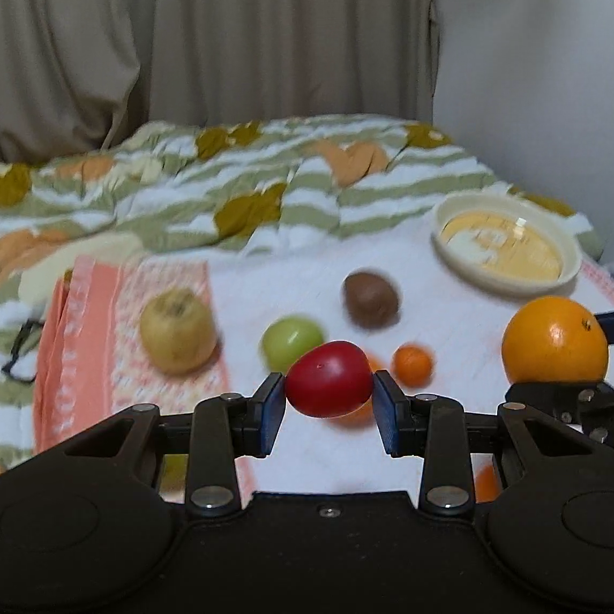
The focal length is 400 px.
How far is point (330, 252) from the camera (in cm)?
46.9
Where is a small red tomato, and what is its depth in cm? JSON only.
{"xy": [328, 382], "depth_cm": 14.1}
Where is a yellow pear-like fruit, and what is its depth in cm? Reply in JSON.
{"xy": [176, 324], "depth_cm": 30.7}
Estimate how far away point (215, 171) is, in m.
1.001
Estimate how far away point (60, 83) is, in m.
0.960
